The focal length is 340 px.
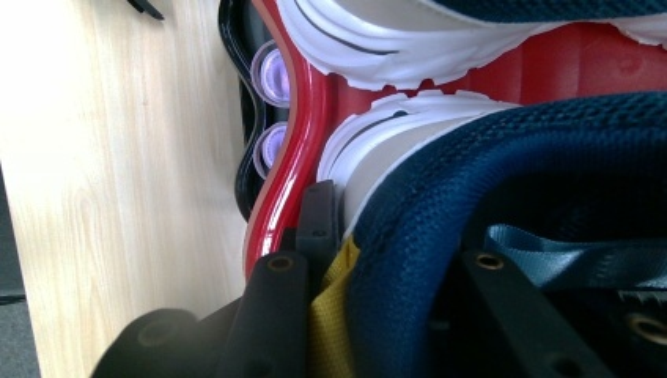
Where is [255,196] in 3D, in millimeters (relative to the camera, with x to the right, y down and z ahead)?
(-80, 8, 352)

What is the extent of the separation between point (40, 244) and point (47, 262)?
2.2 cm

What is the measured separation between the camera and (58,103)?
378 millimetres

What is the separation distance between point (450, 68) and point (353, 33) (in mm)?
38

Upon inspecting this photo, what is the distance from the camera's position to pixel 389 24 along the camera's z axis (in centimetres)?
10.3

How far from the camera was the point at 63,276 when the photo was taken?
40.8cm

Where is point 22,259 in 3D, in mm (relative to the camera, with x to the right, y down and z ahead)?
(-359, 82, 393)

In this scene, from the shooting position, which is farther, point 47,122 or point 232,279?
point 232,279

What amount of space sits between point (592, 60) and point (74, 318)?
21.55 inches

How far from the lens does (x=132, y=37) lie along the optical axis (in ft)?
1.270

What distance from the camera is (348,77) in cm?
12.4

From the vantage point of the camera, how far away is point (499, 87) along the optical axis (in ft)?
0.415

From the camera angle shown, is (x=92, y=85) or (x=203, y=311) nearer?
(x=92, y=85)

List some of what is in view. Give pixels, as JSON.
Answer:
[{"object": "navy collar", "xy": [512, 158]}]

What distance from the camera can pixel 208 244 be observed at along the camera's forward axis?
449mm

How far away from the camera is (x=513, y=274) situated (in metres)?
0.068

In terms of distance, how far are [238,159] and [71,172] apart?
0.188 m
